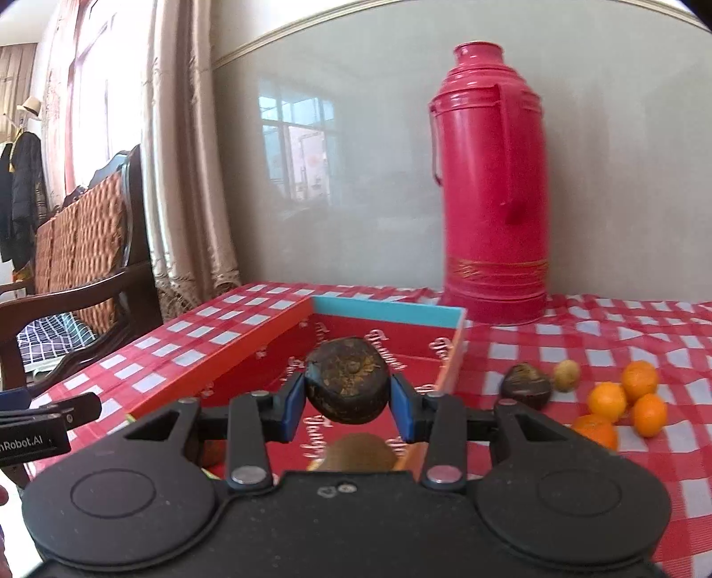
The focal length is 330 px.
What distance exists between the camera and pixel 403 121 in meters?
0.486

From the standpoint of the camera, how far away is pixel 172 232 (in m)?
0.602

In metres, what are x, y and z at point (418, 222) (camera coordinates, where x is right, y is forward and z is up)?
(0.118, 0.533, 0.131)

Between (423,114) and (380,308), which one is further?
(423,114)

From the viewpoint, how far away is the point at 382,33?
438 mm

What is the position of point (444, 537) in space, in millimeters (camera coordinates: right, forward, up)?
(15, 40, -37)

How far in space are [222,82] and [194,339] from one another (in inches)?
23.74

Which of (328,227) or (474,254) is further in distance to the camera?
(328,227)

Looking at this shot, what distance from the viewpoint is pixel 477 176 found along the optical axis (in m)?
0.334

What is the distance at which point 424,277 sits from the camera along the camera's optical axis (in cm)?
55.6

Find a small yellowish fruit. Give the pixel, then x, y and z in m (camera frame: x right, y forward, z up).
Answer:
(567, 376), at (0.185, 0.230, -0.063)

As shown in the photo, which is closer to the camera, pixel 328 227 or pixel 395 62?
pixel 395 62

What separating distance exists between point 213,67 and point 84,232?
681 millimetres

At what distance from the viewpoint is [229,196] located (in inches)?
27.46

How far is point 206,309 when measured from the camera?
52.6 cm

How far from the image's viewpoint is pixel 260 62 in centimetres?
55.4

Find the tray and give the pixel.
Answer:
[232, 374]

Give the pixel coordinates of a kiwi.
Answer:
(360, 451)

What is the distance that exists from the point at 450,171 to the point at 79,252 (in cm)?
115.6

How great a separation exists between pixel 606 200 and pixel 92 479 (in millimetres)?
592
